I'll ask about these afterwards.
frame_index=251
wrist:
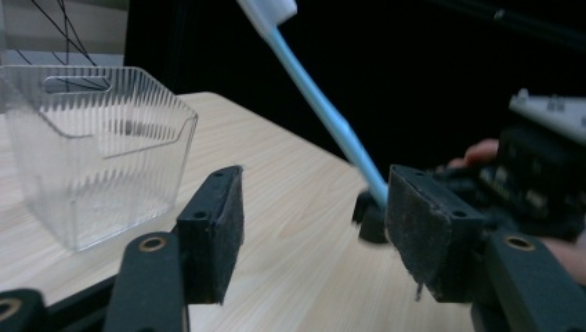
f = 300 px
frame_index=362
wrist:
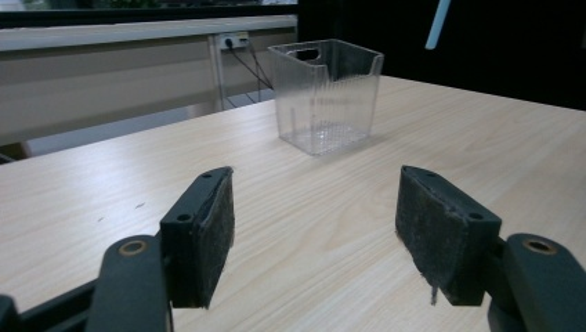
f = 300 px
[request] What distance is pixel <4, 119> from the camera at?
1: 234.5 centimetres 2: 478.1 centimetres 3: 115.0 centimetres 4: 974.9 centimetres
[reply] 3
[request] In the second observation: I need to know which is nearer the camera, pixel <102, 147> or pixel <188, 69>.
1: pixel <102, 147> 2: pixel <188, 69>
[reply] 1
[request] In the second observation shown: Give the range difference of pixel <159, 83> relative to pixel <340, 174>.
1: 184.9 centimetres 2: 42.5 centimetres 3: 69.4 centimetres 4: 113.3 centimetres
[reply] 4
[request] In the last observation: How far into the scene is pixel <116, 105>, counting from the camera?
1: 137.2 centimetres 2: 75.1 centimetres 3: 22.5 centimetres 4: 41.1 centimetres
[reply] 1
